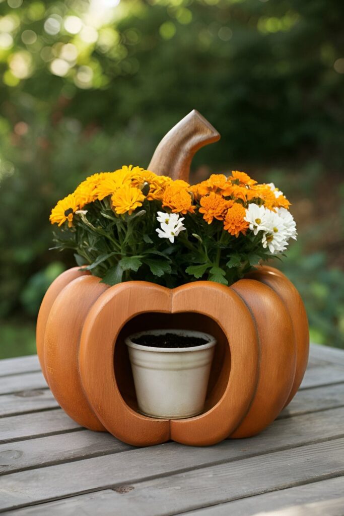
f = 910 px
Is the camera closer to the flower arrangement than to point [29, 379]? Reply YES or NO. YES
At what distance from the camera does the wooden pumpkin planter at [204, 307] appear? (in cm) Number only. 100.8
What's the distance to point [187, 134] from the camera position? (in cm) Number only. 116.0
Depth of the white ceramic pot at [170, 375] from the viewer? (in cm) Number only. 102.7
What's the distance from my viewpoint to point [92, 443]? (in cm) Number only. 103.8
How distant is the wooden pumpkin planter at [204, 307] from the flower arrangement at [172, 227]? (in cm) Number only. 9.6
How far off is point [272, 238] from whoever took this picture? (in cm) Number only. 103.8
